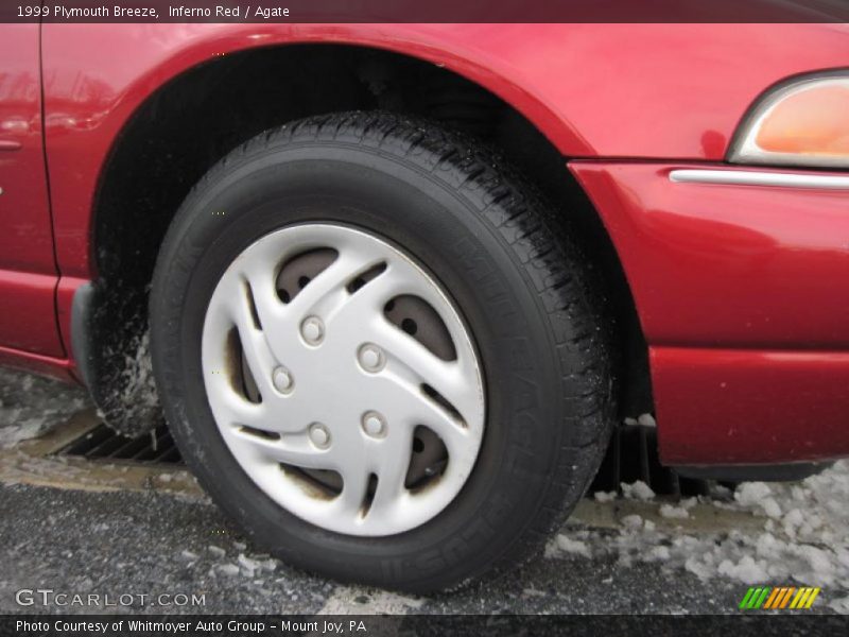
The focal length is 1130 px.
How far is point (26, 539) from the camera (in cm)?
151.2
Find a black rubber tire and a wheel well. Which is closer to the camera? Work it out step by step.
Black rubber tire: pixel (485, 287), depth ≈ 124.9 cm
Wheel well: pixel (269, 104), depth ≈ 151.1 cm
Comparison: 124.9 < 151.1
Closer to the camera: black rubber tire
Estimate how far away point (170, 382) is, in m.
1.444
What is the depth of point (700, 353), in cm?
120.9
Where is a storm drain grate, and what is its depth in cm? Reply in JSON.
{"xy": [125, 446], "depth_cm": 180.3}
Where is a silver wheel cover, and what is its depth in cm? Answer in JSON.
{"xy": [340, 381], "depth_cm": 133.9}
